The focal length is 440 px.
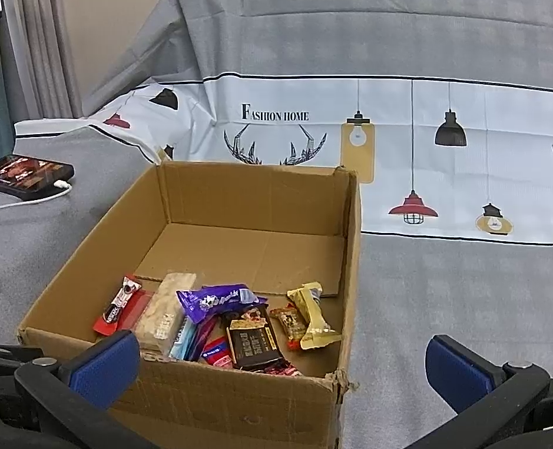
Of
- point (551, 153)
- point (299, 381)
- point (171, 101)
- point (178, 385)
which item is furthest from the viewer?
point (171, 101)

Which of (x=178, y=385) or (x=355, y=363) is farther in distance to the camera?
(x=355, y=363)

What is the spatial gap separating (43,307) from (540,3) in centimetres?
91.6

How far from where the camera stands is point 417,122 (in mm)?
736

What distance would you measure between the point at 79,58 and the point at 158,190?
746 millimetres

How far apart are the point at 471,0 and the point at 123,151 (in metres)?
0.66

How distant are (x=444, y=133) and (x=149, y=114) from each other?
20.23 inches

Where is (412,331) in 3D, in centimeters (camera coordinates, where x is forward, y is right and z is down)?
(48.7, 15.8, 12.4)

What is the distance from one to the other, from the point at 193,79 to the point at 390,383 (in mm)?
667

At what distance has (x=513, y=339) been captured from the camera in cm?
45.5

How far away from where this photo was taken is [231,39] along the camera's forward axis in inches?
30.51

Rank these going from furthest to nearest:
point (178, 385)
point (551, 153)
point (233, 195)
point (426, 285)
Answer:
point (551, 153) > point (233, 195) > point (426, 285) > point (178, 385)

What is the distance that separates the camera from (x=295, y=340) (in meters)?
0.43

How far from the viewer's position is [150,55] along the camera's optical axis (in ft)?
2.73

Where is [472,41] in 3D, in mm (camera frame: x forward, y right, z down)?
(696, 354, -334)

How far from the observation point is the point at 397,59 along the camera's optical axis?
0.73 metres

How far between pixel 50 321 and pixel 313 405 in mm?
257

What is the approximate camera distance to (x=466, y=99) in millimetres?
713

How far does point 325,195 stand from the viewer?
22.98 inches

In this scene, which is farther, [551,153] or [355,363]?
[551,153]

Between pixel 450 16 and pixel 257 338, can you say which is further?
pixel 450 16

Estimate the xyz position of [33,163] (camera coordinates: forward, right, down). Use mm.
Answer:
(527, -326, -83)

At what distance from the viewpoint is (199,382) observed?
12.09 inches
